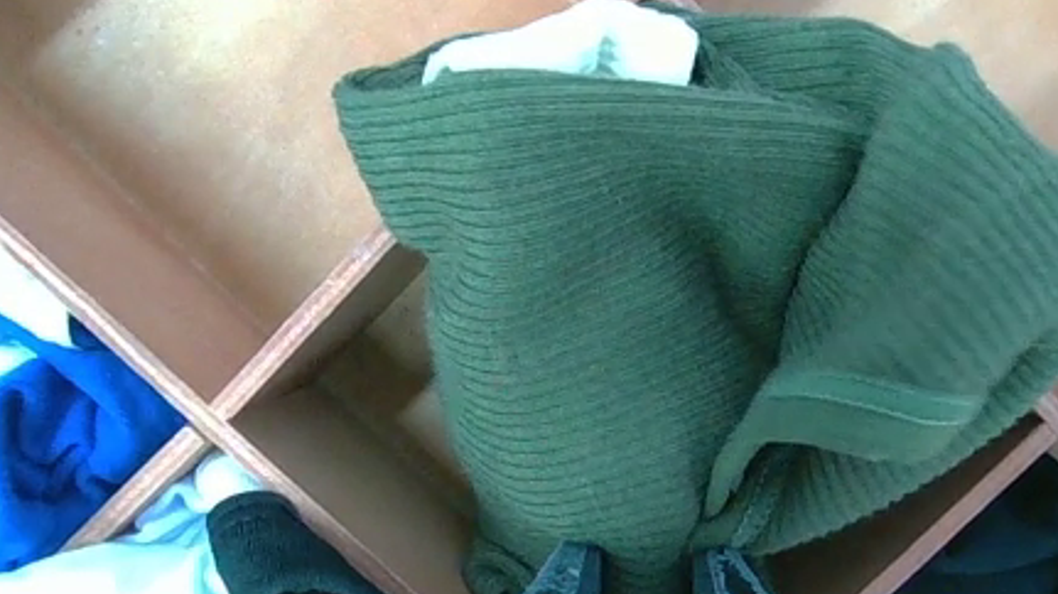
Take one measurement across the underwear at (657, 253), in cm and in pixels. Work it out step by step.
True span ≈ 7.7 cm
Edges: (449, 42), (899, 499)
Apparent span = √((899 − 449)² + (499 − 42)²) = 641 px
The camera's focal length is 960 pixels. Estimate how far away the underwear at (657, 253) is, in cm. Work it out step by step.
Distance = focal length × true span ÷ apparent span = 960 × 7.7 ÷ 641 = 11.5 cm
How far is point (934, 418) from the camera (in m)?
0.105
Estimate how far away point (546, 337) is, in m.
0.116
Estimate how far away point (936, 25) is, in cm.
16.9
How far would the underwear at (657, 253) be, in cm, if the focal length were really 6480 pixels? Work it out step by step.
Distance = focal length × true span ÷ apparent span = 6480 × 7.7 ÷ 641 = 77.8 cm
